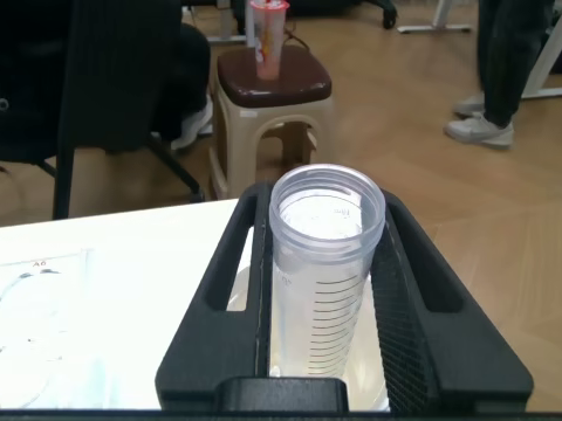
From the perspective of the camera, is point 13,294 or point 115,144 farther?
point 115,144

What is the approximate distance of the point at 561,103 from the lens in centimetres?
191.1

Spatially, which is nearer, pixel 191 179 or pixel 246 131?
pixel 246 131

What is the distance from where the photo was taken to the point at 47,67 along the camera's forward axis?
2.285ft

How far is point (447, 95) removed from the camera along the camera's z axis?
6.322 ft

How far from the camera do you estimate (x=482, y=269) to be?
115.4 centimetres

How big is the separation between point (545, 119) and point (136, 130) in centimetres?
187.3

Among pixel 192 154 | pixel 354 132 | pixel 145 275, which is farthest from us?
pixel 354 132

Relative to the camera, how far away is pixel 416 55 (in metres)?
2.241

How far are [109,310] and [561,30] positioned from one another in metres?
2.168

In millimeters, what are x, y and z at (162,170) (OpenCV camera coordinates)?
(-452, -154, 1462)

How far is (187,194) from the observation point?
4.483ft

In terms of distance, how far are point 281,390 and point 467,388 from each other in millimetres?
40

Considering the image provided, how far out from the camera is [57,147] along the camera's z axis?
0.790 m

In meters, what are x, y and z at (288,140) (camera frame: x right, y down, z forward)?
(0.029, -0.259, 1.418)

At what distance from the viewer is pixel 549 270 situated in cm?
116.4

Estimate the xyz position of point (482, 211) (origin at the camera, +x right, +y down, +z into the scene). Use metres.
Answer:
(0.724, 0.002, 1.339)

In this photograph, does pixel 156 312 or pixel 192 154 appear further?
pixel 192 154

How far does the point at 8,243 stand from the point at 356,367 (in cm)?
26.0

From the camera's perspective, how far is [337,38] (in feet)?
7.766

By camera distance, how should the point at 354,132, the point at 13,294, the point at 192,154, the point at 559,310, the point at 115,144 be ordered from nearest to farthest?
the point at 13,294 → the point at 115,144 → the point at 559,310 → the point at 192,154 → the point at 354,132

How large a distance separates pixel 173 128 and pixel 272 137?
0.390 meters

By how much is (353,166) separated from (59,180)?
101.2 cm
